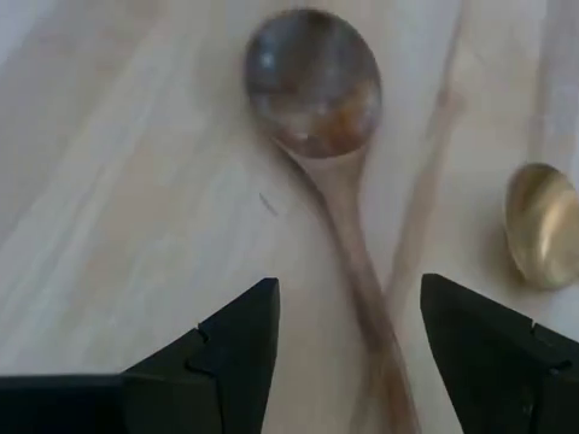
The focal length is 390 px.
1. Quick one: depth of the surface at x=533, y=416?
Roughly 0.06 meters
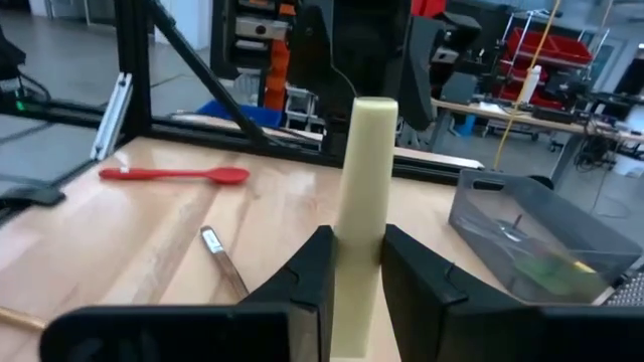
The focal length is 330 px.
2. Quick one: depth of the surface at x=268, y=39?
Roughly 0.21 meters
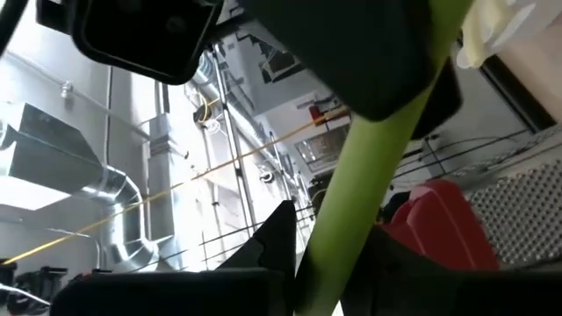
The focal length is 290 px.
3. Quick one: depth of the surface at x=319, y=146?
Roughly 4.48 meters
